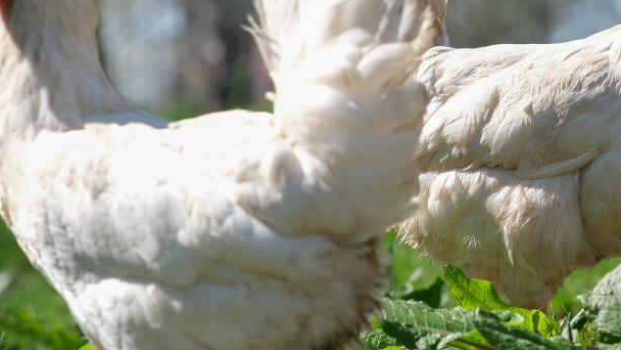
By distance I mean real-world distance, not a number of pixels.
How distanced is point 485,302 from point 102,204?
49.7 inches

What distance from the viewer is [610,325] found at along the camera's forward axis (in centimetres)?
234

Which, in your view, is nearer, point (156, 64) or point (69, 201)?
point (69, 201)

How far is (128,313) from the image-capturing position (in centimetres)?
230

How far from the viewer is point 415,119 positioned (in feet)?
7.35

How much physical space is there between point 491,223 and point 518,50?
0.73 meters

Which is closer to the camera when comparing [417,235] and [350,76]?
[350,76]

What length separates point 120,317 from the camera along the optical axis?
2.31m

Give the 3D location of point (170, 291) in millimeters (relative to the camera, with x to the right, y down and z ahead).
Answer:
(-343, 286, 2274)

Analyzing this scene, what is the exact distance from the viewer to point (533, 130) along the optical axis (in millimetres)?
3101

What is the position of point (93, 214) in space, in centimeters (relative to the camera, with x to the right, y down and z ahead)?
(-54, 10, 235)

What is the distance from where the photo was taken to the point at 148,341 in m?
2.29

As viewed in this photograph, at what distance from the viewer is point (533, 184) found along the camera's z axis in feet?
10.3

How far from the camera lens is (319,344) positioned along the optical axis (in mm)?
2329

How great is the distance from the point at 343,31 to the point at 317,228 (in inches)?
19.6

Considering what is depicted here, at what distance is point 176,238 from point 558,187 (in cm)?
147

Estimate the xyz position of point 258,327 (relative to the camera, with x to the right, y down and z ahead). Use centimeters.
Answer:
(-12, 38, 226)

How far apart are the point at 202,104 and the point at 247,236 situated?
1166 centimetres

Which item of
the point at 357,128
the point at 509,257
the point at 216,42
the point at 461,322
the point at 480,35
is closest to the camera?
the point at 357,128

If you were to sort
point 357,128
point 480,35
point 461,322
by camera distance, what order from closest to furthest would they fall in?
point 357,128 → point 461,322 → point 480,35

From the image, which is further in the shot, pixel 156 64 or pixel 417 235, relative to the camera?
pixel 156 64

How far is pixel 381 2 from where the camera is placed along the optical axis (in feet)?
7.42

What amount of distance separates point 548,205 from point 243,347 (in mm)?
1317
